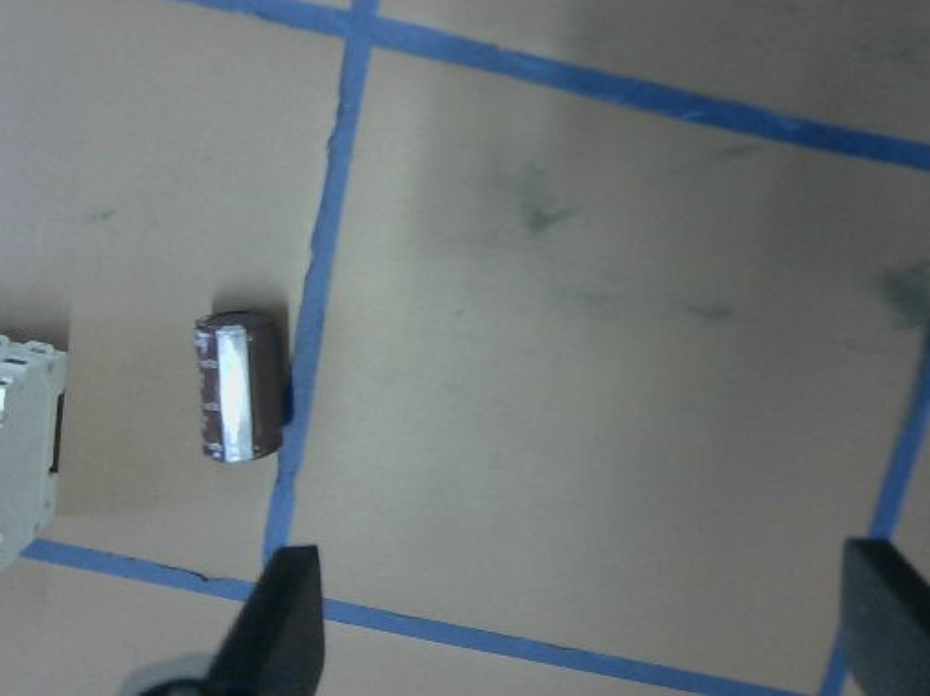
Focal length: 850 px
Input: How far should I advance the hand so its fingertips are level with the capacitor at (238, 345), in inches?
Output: Estimated 6.4 in.
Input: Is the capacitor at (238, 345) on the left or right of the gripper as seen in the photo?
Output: I'd say left.
